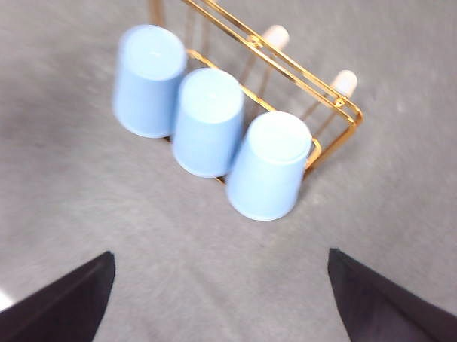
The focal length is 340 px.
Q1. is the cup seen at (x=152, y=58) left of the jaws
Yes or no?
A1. yes

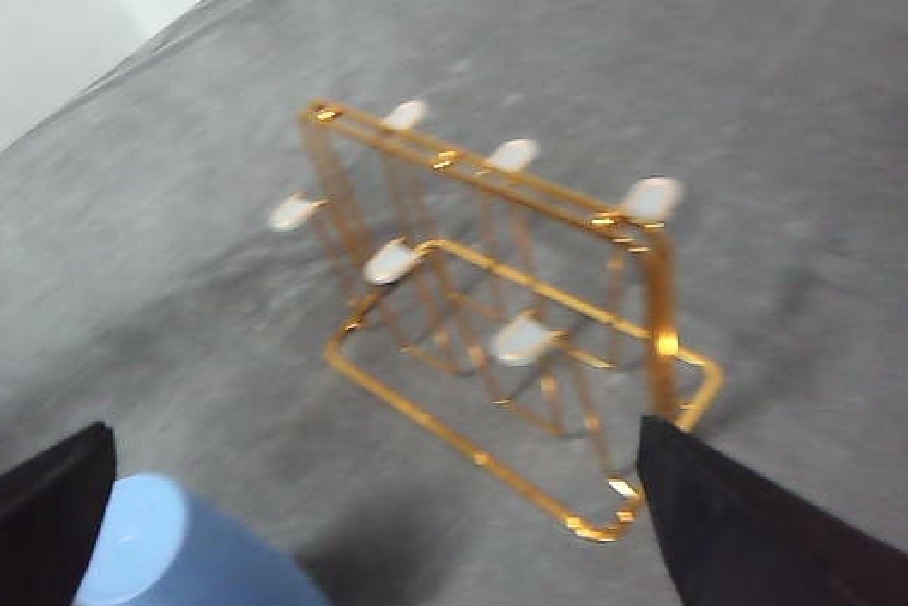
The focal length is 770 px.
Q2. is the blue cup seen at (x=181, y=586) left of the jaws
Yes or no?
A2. yes

